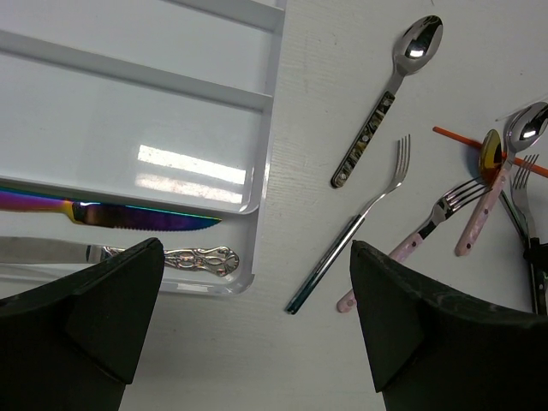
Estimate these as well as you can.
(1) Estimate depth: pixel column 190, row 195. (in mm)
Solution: 291mm
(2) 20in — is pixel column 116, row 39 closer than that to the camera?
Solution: Yes
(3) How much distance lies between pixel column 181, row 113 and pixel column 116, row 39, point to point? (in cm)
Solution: 8.0cm
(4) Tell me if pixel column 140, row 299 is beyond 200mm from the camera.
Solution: No
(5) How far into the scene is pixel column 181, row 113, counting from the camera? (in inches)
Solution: 11.5in
